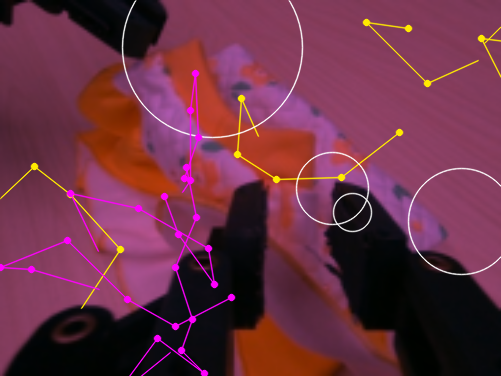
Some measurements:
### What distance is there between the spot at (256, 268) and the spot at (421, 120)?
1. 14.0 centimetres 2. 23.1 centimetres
2

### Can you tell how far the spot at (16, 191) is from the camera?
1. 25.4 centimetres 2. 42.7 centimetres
1

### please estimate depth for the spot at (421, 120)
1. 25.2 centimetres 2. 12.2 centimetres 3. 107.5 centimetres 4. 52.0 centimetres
1

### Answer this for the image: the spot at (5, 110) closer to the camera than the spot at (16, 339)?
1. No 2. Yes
1

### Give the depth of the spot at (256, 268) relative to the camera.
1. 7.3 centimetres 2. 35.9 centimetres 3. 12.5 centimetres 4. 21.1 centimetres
1

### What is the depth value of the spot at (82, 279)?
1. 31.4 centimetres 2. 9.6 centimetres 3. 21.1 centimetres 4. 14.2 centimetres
3

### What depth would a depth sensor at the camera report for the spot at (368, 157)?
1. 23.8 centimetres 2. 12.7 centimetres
1

